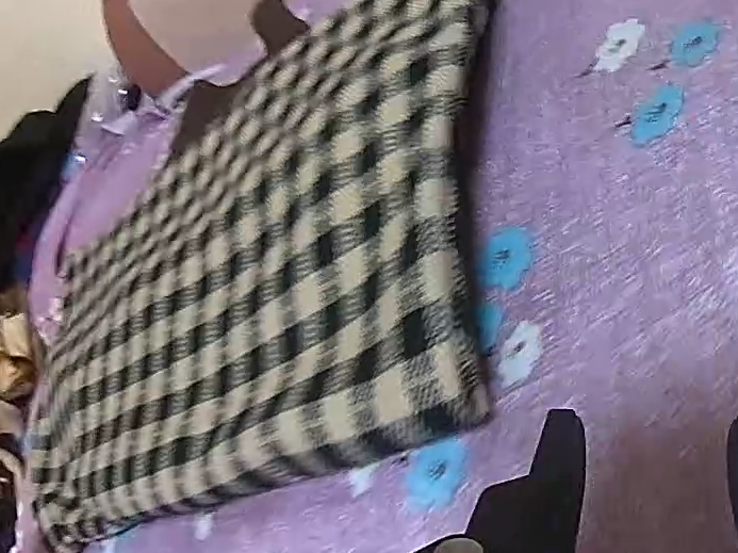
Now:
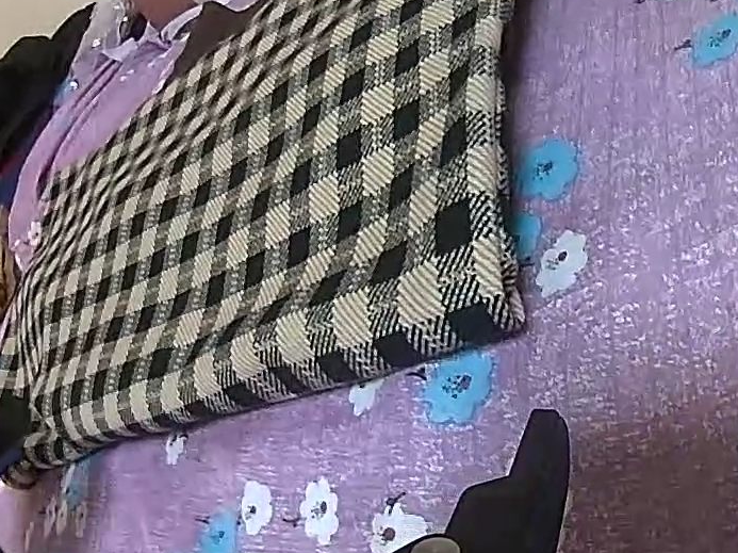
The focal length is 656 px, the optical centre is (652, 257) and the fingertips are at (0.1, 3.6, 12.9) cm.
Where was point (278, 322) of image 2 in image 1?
[279, 416]
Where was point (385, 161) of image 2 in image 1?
[357, 262]
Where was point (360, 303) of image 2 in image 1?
[344, 402]
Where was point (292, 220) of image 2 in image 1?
[283, 316]
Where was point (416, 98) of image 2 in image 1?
[378, 199]
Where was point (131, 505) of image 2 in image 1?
out of view
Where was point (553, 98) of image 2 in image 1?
[507, 182]
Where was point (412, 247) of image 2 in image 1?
[384, 350]
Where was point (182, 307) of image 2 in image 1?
[196, 397]
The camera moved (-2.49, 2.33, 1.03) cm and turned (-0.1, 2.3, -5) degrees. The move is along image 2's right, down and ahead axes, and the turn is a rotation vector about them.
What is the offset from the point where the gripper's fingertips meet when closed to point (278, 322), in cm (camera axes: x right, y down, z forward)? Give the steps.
In image 1: (279, 416)
Lens distortion: too large to triangulate
Depth ≈ 18.3 cm
Right of the camera ≈ -11.8 cm
Down from the camera ≈ 2.0 cm
Offset = (right, down, depth) - fingertips = (-11.8, 2.0, 18.3) - (0.1, 3.6, 12.9) = (-11.9, -1.6, 5.4) cm
Would closing now pinch that exact spot? no
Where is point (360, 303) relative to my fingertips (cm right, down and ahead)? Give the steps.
In image 1: (344, 402)
Lens distortion: too large to triangulate
Depth ≈ 17.3 cm
Right of the camera ≈ -8.3 cm
Down from the camera ≈ 1.3 cm
Offset = (right, down, depth) - fingertips = (-8.3, 1.3, 17.3) - (0.1, 3.6, 12.9) = (-8.4, -2.3, 4.4) cm
Would closing now pinch that exact spot? no
